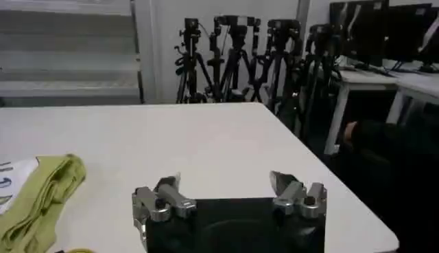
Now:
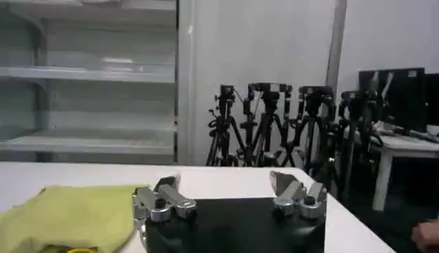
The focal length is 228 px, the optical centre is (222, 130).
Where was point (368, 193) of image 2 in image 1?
[326, 124]
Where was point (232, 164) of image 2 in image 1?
[201, 102]
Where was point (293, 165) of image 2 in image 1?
[260, 101]
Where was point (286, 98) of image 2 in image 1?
[254, 33]
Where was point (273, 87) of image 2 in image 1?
[240, 21]
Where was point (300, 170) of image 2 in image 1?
[261, 105]
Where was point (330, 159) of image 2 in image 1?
[293, 93]
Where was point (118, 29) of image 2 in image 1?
out of view
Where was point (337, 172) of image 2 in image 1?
[301, 108]
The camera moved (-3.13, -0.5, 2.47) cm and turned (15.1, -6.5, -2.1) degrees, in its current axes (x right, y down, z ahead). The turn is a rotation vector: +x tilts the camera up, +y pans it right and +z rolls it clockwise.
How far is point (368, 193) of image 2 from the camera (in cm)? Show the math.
In image 1: (326, 124)
Lens distortion: small
Corrected for the turn = (326, 124) rotated by (-15.1, 6.5, 2.1) degrees = (362, 192)
Disparity in x = 362 - 368 = -6 px, too small to triangulate
Estimated depth ≈ 139.4 cm
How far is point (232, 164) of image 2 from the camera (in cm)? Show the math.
In image 1: (201, 102)
Lens distortion: small
Corrected for the turn = (201, 102) rotated by (-15.1, 6.5, 2.1) degrees = (227, 162)
Disparity in x = 227 - 232 = -5 px, too small to triangulate
Estimated depth ≈ 127.5 cm
